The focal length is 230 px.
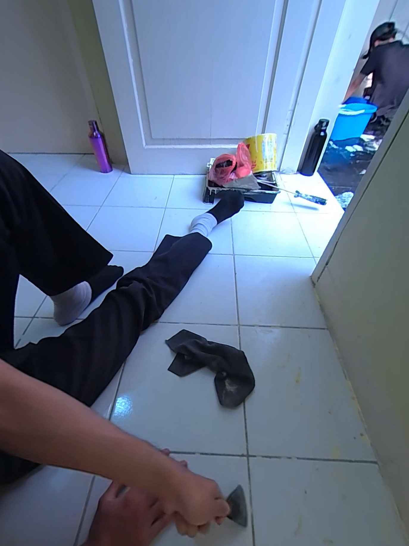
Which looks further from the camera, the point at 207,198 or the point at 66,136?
the point at 66,136

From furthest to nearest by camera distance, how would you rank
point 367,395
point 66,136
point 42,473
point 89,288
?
point 66,136, point 89,288, point 367,395, point 42,473

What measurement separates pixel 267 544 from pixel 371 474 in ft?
0.778

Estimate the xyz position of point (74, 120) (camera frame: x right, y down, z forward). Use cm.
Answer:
(-65.1, -76.5, 117.8)

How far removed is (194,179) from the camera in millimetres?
1268

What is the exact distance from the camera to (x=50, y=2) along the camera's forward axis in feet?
2.944

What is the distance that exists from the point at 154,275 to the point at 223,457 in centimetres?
45.0

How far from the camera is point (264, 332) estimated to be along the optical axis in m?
0.662

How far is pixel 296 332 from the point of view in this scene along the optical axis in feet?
2.177

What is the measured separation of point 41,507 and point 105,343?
28.9 cm

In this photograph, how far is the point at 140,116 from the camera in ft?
3.716

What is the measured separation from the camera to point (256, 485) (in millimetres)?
446

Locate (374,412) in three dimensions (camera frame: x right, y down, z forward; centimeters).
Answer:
(40.0, 32.7, 55.1)

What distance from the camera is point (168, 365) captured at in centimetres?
59.8

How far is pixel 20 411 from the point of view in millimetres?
281

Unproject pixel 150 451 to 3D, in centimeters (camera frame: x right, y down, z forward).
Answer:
(-7.7, 25.4, 33.5)

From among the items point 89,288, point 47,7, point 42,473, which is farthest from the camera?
point 47,7

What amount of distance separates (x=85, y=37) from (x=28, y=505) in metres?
1.470

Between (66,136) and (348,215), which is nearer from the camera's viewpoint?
(348,215)

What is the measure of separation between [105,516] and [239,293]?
0.580 meters

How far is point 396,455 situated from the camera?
0.501 meters

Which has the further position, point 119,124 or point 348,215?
point 119,124

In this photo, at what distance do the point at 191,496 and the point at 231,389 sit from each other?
0.234 metres
